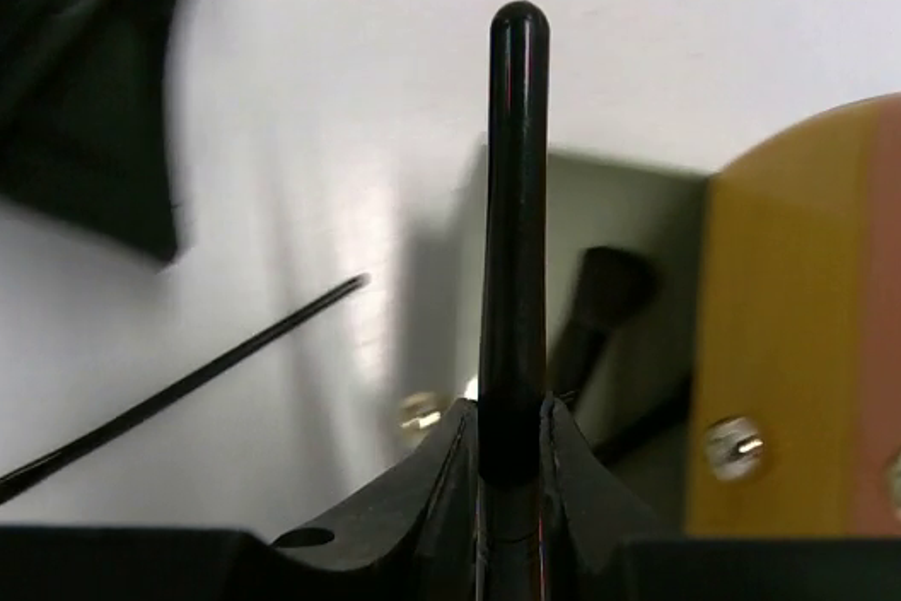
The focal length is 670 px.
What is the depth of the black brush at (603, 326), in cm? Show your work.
Real size: about 6.9 cm
Edges: (584, 389), (626, 251)
Size in the image = sqrt((626 - 584)^2 + (389 - 251)^2) = 144 px
Distance from the camera = focal length * real size / size in the image = 670 * 6.9 / 144 = 32.1 cm
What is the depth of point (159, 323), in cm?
28.8
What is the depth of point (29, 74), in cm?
15.5
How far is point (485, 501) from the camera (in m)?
0.130
